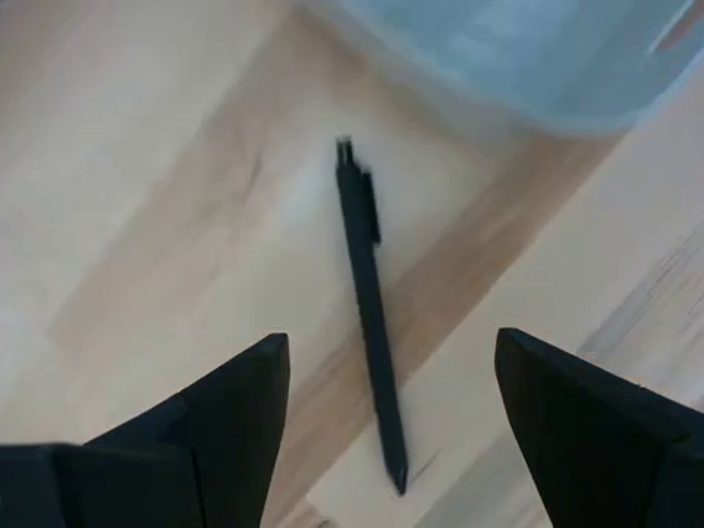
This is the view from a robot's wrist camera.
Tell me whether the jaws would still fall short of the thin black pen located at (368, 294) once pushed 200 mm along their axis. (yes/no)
No.

